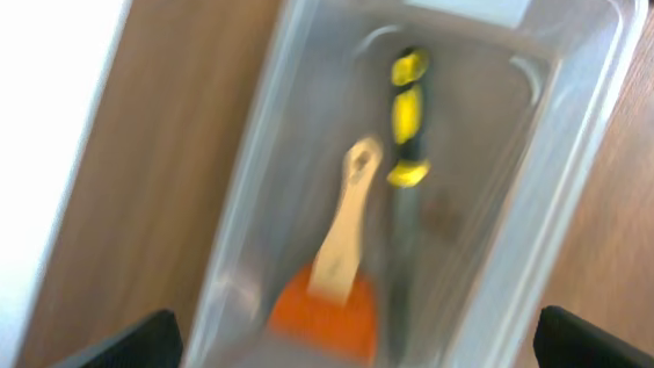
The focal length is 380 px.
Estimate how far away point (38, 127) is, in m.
0.348
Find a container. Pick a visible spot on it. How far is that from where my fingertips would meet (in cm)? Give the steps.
Where the fingertips would meet: pixel (356, 328), depth ≈ 9.5 cm
Container: pixel (528, 71), depth ≈ 29.5 cm
Forward = object depth - fingertip depth = 29.5 - 9.5 = 20.0 cm
Right of the fingertips ≈ 13.3 cm
Down from the fingertips ≈ -13.1 cm
Distance = sqrt(forward^2 + right^2 + down^2) = sqrt(20.0^2 + 13.3^2 + (-13.1)^2) = 27.4 cm
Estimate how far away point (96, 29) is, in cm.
35.9
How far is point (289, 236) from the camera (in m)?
0.348
